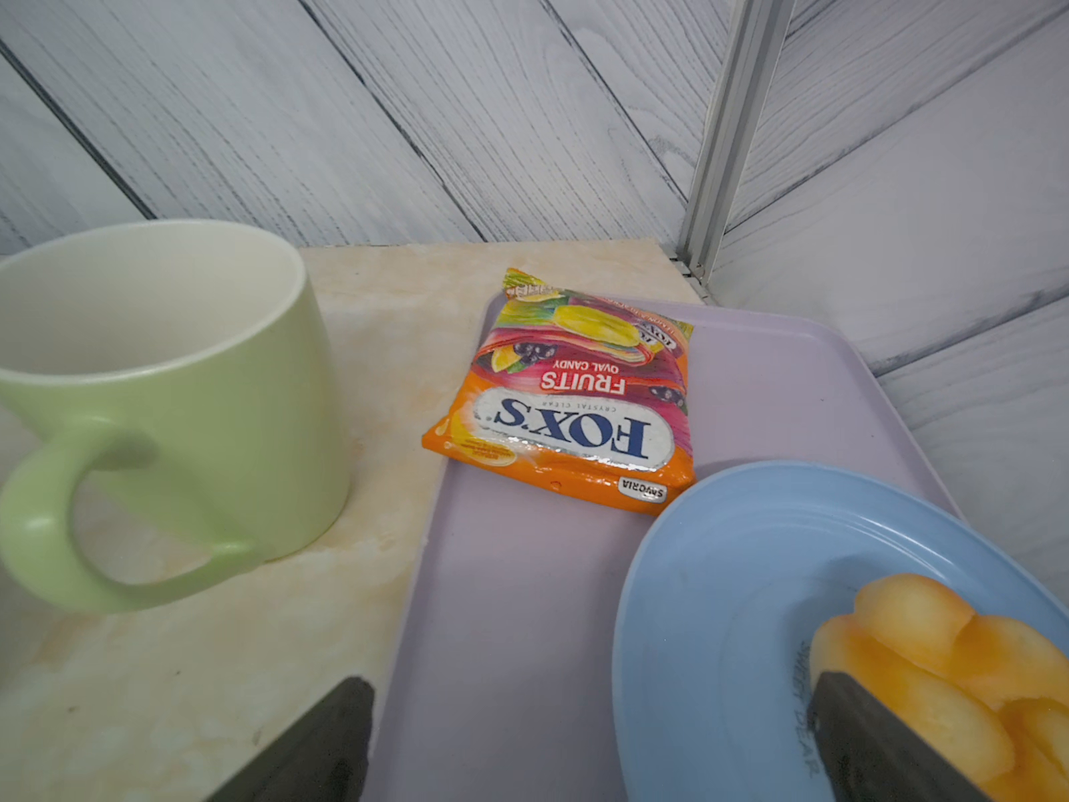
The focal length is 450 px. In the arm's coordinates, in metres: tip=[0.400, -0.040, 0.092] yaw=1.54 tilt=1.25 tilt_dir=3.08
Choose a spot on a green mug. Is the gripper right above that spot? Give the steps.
Green mug: pixel (165, 387)
Going straight down, the gripper lands at: (568, 764)
Gap right in the picture ≈ -0.111 m
Gap up in the picture ≈ 0.053 m
Picture right, in the arm's axes = (cos(yaw), sin(yaw)) = (cos(1.54), sin(1.54)) = (0.031, 1.000)
Picture up, in the arm's axes = (-sin(yaw), cos(yaw)) = (-1.000, 0.031)
Move = gap right * picture right + gap up * picture up = -0.111 * (0.031, 1.000) + 0.053 * (-1.000, 0.031) = (-0.056, -0.109) m
New position = tip + move = (0.400, -0.040) + (-0.056, -0.109) = (0.344, -0.149) m
Length of the move = sqrt((-0.056)^2 + (-0.109)^2) = 0.123 m
Lined up (within 0.02 m)? 0.123 >= 0.02, so no
